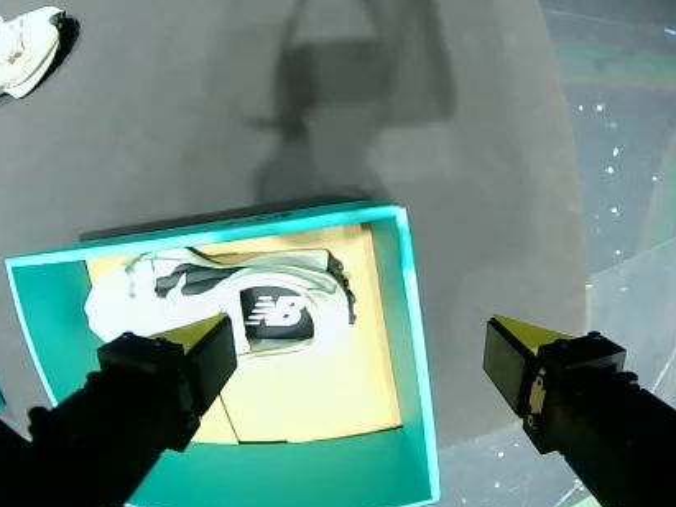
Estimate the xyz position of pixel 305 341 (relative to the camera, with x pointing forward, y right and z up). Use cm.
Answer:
(29.7, -2.9, -7.7)

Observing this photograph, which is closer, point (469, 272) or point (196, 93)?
point (196, 93)

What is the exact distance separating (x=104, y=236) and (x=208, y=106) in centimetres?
20.4

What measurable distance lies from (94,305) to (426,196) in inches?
14.83

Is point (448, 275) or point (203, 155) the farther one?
point (448, 275)

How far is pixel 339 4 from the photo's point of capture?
322 mm

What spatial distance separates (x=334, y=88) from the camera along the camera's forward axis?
34.1 cm

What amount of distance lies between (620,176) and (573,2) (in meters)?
0.830

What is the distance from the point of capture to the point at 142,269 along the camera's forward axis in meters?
0.307

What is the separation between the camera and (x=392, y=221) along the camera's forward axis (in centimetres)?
24.2

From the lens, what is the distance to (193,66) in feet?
1.079

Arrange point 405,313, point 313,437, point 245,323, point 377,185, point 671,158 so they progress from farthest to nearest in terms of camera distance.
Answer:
point 671,158, point 313,437, point 377,185, point 245,323, point 405,313

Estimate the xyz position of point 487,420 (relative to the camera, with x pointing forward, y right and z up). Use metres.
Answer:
(0.422, 0.200, -0.246)

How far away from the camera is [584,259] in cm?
39.0

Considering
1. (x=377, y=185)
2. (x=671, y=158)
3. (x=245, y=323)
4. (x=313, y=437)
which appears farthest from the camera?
(x=671, y=158)

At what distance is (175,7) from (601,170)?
151.6 cm

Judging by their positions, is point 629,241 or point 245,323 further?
point 629,241

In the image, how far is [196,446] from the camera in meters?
0.389

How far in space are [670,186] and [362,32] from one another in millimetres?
1844

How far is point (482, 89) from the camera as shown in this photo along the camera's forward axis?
0.346 metres

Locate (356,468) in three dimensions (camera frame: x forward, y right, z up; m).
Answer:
(0.345, 0.013, -0.248)

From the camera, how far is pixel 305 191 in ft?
1.176

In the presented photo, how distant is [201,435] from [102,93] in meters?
0.450
